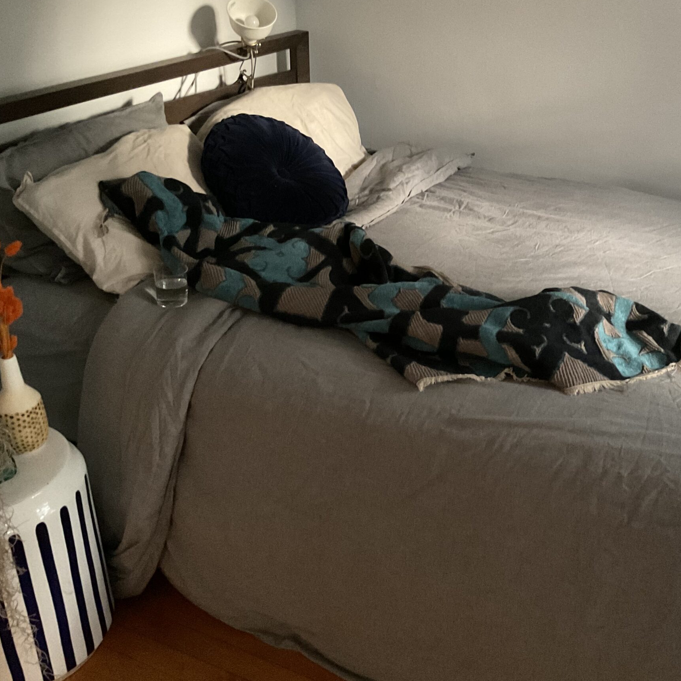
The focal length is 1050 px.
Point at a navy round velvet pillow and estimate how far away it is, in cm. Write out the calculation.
Location: (272, 173)
Edges: (204, 144), (347, 206)
Size in pixels = sqrt((347 - 204)**2 + (206 - 144)**2) = 156 px
True size ~ 37.0 cm
Distance = focal length * true size / size in pixels = 1050 * 37.0 / 156 = 249.0 cm
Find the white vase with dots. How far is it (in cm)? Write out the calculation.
Location: (20, 409)
Edges: (3, 358), (33, 449)
Size in pixels = sqrt((33 - 3)**2 + (449 - 358)**2) = 96 px
True size ~ 17.0 cm
Distance = focal length * true size / size in pixels = 1050 * 17.0 / 96 = 185.9 cm
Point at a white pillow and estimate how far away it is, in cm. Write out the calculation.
Location: (91, 219)
Edges: (59, 245), (191, 133)
Size in pixels = sqrt((191 - 59)**2 + (245 - 133)**2) = 173 px
True size ~ 36.1 cm
Distance = focal length * true size / size in pixels = 1050 * 36.1 / 173 = 219.1 cm
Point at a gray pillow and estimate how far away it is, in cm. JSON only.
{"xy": [40, 165], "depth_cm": 224.8}
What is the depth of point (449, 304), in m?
2.08
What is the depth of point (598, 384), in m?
1.96
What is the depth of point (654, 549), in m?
1.74
